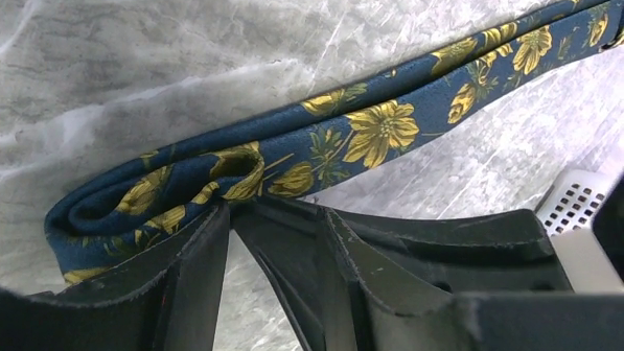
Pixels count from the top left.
- am I lined up on the fabric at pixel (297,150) to within 2cm
Reply YES or NO.
- YES.
- find the forward offset of the fabric from the fingertips along the approach axis
(in centimeters)
- 3.0cm from the fingertips.
